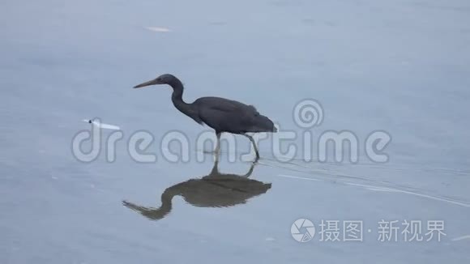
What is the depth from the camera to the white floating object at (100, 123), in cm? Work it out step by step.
Edge pixels: (82, 119), (120, 129)
Real span parallel to the image plane ≈ 33.5 cm
Span in the image = √((120 − 82)² + (129 − 119)²) = 39 px
Focal length ≈ 1950 px
Depth = focal length × real span ÷ span in the image = 1950 × 33.5 ÷ 39 = 1675.0 cm
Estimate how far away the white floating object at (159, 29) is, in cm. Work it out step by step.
Edge pixels: (145, 28), (170, 30)
Real span parallel to the image plane ≈ 28.8 cm
Span in the image = √((170 − 145)² + (30 − 28)²) = 25 px
Depth = focal length × real span ÷ span in the image = 1950 × 28.8 ÷ 25 = 2246.4 cm
